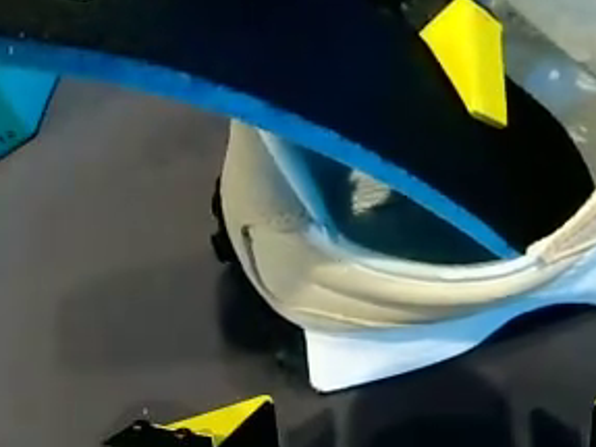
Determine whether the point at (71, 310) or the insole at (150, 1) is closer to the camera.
insole at (150, 1)
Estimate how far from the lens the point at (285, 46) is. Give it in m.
0.083
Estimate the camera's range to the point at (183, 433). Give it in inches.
3.2
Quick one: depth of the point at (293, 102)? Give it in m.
0.077
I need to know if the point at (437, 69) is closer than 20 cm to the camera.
Yes.
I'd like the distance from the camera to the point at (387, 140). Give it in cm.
8.7
